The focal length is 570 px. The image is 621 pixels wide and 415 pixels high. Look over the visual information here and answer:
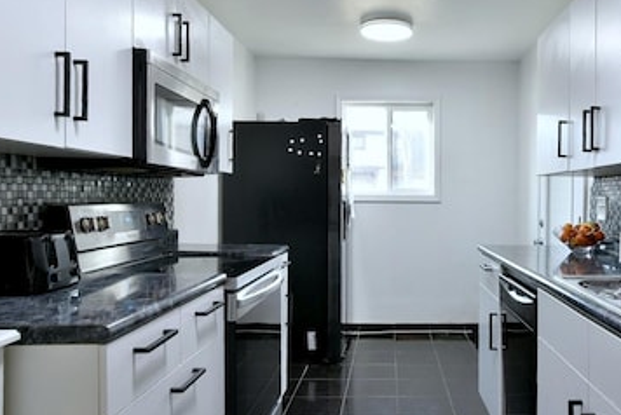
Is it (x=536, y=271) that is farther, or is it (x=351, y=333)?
(x=351, y=333)

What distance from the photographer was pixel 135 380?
4.49ft

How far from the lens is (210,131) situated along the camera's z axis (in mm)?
2639

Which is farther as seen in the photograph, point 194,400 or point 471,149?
point 471,149

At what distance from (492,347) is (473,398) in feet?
2.69

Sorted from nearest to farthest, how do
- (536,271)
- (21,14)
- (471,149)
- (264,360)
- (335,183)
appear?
(21,14)
(536,271)
(264,360)
(335,183)
(471,149)

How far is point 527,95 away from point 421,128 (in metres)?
0.98

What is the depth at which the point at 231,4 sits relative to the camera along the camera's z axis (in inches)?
143

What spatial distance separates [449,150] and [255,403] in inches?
125

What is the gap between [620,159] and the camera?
1875mm

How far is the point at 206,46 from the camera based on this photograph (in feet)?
9.13

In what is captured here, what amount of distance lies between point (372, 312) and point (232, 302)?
3064 millimetres

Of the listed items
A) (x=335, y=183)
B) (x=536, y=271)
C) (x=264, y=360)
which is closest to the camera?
(x=536, y=271)

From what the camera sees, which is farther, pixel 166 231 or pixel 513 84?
pixel 513 84

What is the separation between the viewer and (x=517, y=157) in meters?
4.73

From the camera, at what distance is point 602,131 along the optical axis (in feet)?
6.78

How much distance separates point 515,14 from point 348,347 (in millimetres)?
2728

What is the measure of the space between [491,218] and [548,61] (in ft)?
7.08

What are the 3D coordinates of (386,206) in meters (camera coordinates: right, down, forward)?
(0.67, -0.01, 4.91)

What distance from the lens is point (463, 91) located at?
4.80 m

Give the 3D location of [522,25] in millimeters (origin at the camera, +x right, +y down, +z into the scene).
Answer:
(1439, -1244, 3676)

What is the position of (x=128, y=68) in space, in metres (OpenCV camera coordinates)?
(-0.59, -0.46, 2.02)

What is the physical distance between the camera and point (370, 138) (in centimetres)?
502
